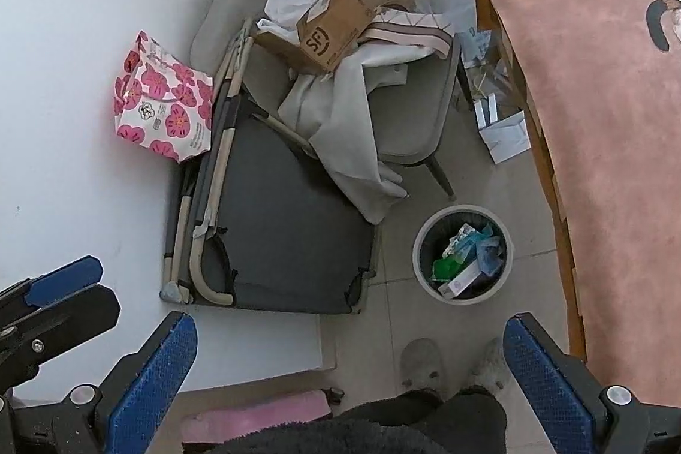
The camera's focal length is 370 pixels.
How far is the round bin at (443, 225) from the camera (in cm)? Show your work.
Physical size ≈ 25.2 cm
Opposite edges: (463, 204), (463, 305)
Apparent size = 305 − 204 = 101 px
Depth = focal length × physical size ÷ apparent size = 370 × 25.2 ÷ 101 = 92.3 cm
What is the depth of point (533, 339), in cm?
8.4
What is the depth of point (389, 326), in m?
1.155
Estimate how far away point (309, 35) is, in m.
0.703
